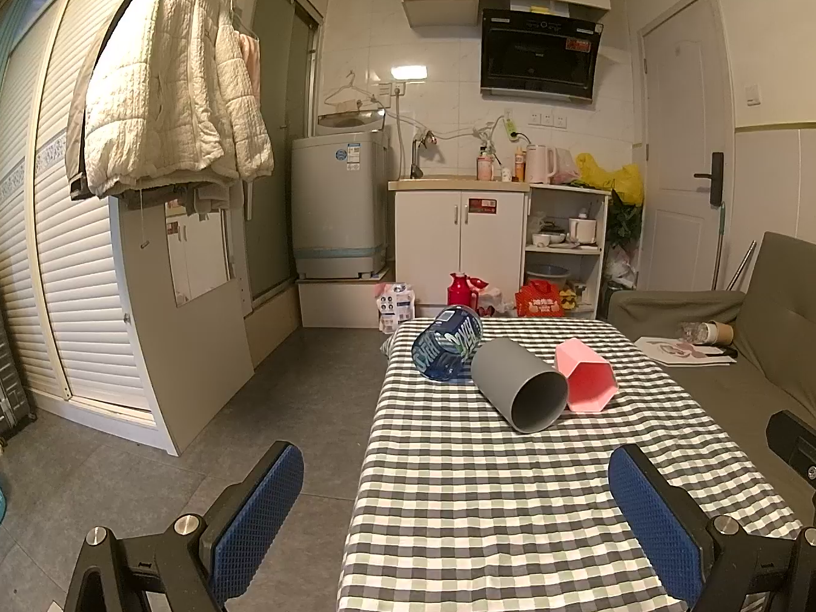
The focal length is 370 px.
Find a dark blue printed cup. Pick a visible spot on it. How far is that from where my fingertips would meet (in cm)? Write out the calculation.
Where the fingertips would meet: at (454, 437), depth ≈ 13.1 cm
Dark blue printed cup: at (445, 346), depth ≈ 44.9 cm
Ahead = object depth − fingertip depth = 44.9 − 13.1 = 31.8 cm
Right of the fingertips ≈ -1.1 cm
Down from the fingertips ≈ -2.7 cm
Straight-line distance = √(ahead² + right² + down²) = √(31.8² + (-1.1)² + (-2.7)²) = 31.9 cm
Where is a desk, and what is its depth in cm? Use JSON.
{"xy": [504, 531], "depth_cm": 25.0}
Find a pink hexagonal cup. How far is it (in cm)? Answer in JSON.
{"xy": [584, 376], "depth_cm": 39.8}
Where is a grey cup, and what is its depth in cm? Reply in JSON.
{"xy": [518, 383], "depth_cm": 34.2}
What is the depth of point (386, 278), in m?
2.013
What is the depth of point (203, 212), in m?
1.007
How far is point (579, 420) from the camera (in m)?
0.384
